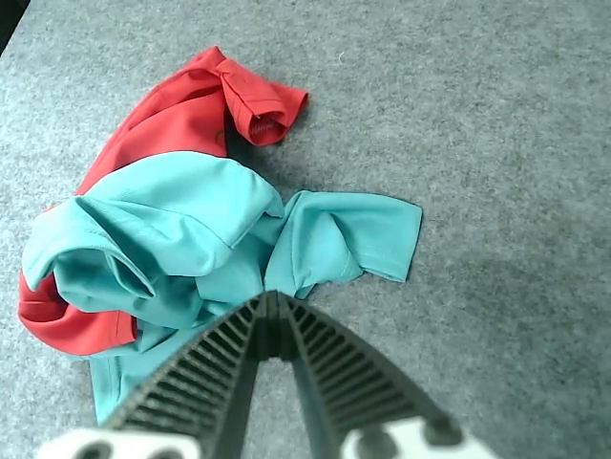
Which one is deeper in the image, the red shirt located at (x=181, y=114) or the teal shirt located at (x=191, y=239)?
The red shirt is deeper.
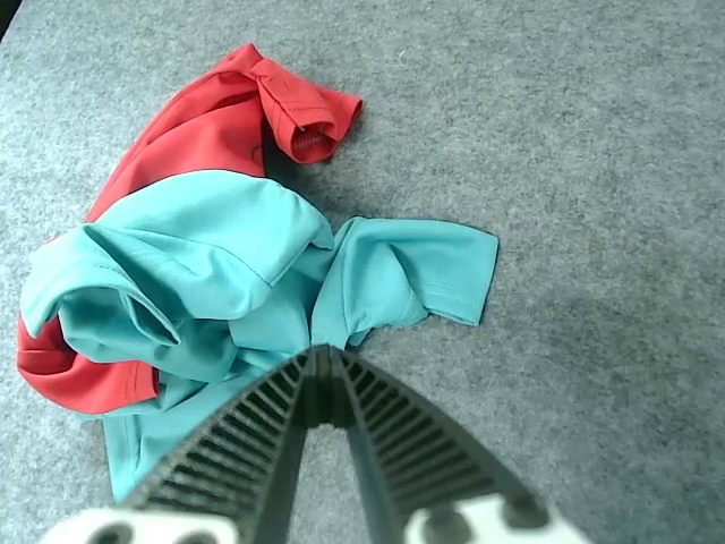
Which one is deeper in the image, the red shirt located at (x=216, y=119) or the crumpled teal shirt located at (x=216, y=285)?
The red shirt is deeper.
